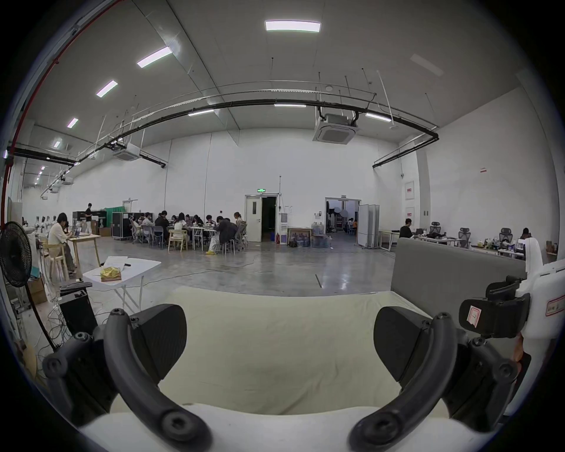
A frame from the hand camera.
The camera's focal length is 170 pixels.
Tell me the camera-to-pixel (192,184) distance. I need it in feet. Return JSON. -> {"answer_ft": 23.5}
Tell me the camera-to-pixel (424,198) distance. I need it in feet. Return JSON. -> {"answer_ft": 19.0}
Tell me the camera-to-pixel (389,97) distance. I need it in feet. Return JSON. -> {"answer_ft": 11.8}
